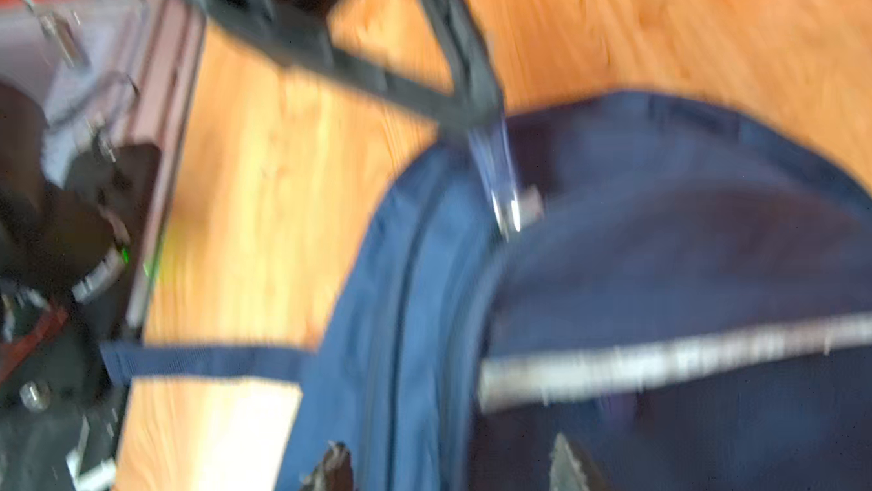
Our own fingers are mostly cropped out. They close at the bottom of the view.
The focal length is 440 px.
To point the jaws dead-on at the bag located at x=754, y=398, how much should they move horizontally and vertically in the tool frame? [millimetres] right by 136 millimetres / down by 68 millimetres
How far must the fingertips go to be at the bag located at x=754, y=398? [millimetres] 170 millimetres
